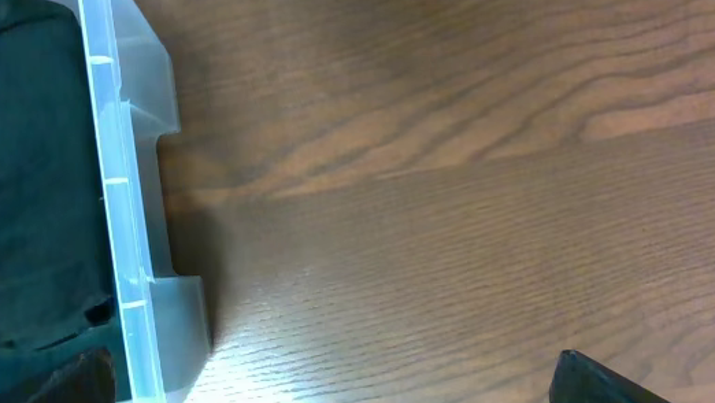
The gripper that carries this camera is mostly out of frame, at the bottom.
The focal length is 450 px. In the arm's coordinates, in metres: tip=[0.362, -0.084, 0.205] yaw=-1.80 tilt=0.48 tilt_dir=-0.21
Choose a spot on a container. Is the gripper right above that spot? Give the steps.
Container: at (118, 73)
Spot straight below the gripper: (335, 288)
Offset right in the picture ≈ -0.093 m
Offset up in the picture ≈ 0.103 m
Picture right, in the arm's axes = (cos(yaw), sin(yaw)) = (cos(-1.80), sin(-1.80)) = (-0.227, -0.974)
Picture up, in the arm's axes = (-sin(yaw), cos(yaw)) = (0.974, -0.227)
Move = offset right × picture right + offset up × picture up = -0.093 × (-0.227, -0.974) + 0.103 × (0.974, -0.227) = (0.121, 0.067) m
Goal = tip + move = (0.362, -0.084) + (0.121, 0.067) = (0.483, -0.017) m
Length of the move = √(0.121² + 0.067²) = 0.138 m
Lined up (within 0.02 m)? 0.138 ≥ 0.02, so no
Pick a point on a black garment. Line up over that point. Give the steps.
Black garment: at (4, 280)
Spot straight below the gripper: (335, 288)
Offset right in the picture ≈ -0.175 m
Offset up in the picture ≈ 0.011 m
Picture right, in the arm's axes = (cos(yaw), sin(yaw)) = (cos(-1.80), sin(-1.80)) = (-0.227, -0.974)
Picture up, in the arm's axes = (-sin(yaw), cos(yaw)) = (0.974, -0.227)
Move = offset right × picture right + offset up × picture up = -0.175 × (-0.227, -0.974) + 0.011 × (0.974, -0.227) = (0.050, 0.168) m
Goal = tip + move = (0.362, -0.084) + (0.050, 0.168) = (0.412, 0.084) m
Length of the move = √(0.050² + 0.168²) = 0.175 m
Lined up before the move (within 0.02 m)? 0.175 ≥ 0.02, so no
